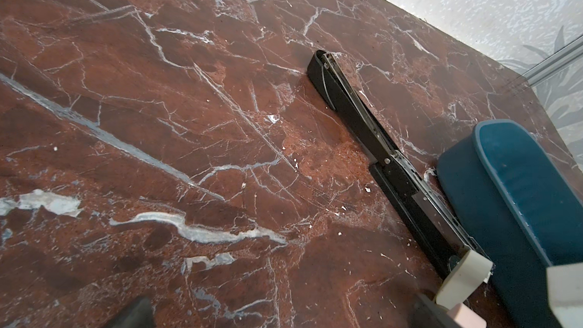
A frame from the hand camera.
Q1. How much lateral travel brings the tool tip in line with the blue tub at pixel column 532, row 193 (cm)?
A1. right 35.3

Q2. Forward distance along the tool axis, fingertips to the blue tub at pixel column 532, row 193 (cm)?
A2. 23.5

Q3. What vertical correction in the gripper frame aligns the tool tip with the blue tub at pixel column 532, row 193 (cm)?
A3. down 10.8

